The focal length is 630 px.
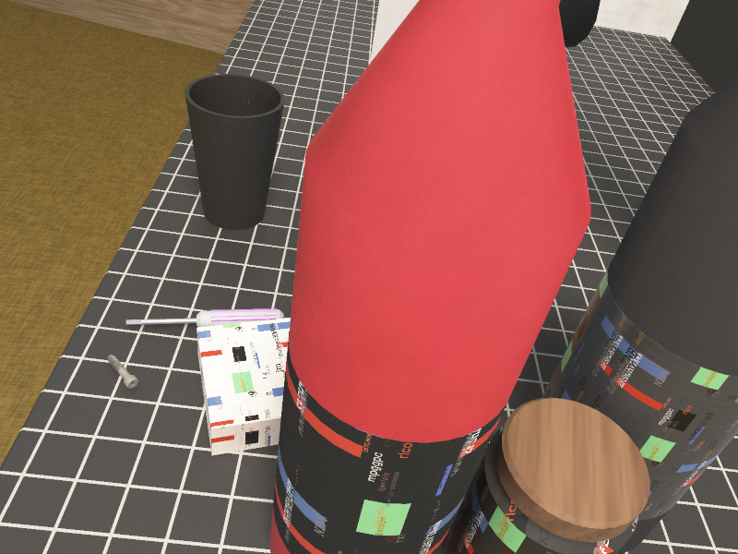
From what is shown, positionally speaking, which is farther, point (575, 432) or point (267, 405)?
point (267, 405)

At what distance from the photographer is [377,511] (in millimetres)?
240

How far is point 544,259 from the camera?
168mm

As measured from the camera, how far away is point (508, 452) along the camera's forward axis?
10.57 inches

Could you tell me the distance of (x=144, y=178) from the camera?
7.135 feet

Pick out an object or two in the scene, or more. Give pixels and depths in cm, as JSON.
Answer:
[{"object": "cup", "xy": [234, 145], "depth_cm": 47.1}, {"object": "box", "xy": [244, 382], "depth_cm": 37.9}]

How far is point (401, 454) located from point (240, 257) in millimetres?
323

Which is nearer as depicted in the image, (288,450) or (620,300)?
(288,450)

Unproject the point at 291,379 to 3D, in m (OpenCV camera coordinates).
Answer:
(-0.029, 0.038, 0.233)

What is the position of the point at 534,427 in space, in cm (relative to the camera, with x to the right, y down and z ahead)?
(7.3, 6.7, 28.0)

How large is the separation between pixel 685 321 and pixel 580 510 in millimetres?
86

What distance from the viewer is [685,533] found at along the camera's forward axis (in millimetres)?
377

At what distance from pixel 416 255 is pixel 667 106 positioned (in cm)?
86.1

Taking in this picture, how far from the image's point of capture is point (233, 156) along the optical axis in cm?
47.8

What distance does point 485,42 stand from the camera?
14.9 cm

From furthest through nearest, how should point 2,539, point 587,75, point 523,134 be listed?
point 587,75, point 2,539, point 523,134

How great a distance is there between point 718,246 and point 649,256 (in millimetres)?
31

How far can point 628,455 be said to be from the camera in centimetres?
27.6
